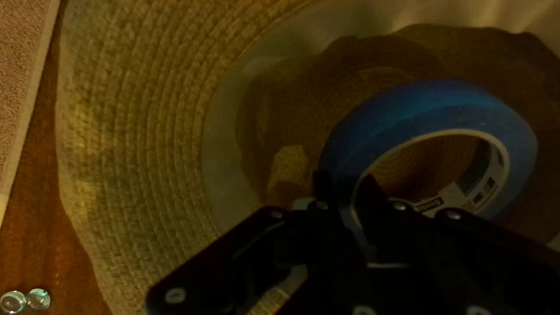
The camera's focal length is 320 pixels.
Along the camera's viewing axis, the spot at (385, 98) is fourteen centimetres out.
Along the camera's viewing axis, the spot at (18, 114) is twenty-three centimetres out.
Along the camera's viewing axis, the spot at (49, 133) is twenty-three centimetres out.
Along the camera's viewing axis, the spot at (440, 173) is twenty-two centimetres out.
